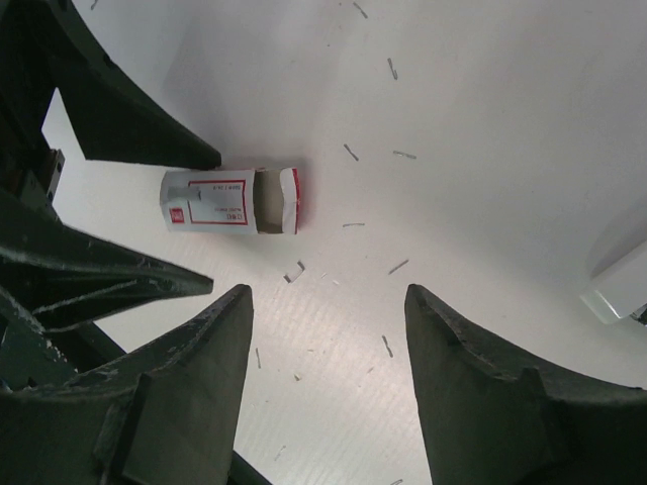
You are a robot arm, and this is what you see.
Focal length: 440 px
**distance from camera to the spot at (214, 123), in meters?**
around 0.276 m

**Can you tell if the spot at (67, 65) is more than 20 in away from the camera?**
no

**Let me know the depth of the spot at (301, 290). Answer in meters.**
around 0.253 m

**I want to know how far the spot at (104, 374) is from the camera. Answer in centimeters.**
around 7.8 cm

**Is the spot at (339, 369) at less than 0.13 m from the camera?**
no

